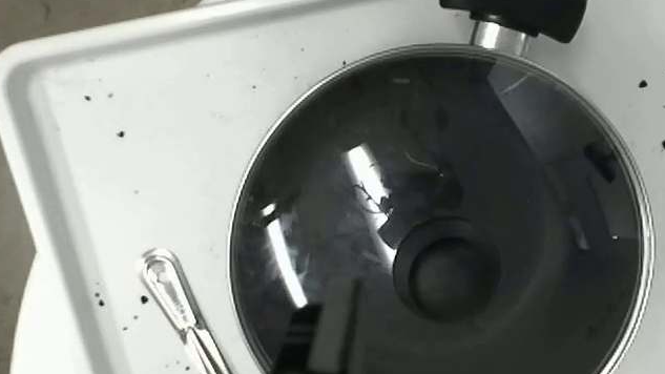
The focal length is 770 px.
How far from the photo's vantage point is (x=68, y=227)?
574mm

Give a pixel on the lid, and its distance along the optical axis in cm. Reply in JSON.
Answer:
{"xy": [533, 346], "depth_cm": 46.5}

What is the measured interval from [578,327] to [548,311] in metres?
0.020

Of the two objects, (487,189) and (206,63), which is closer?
(487,189)

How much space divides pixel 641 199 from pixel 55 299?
40.1 cm

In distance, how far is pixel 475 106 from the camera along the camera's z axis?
0.461 m

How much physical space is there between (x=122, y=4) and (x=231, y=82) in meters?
0.843

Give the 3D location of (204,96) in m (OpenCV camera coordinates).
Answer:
(-0.089, -0.064, 0.566)

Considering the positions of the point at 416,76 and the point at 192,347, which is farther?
the point at 192,347

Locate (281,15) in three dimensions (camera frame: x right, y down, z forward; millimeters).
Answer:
(-35, -119, 552)

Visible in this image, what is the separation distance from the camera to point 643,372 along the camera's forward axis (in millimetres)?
558

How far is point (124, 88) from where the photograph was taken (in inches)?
22.32

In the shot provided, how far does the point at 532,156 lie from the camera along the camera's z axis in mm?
460

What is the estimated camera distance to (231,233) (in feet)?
1.530

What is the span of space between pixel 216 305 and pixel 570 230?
268 millimetres

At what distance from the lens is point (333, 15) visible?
1.814 feet

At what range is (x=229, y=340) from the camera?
582 mm

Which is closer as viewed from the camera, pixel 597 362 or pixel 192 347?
pixel 597 362
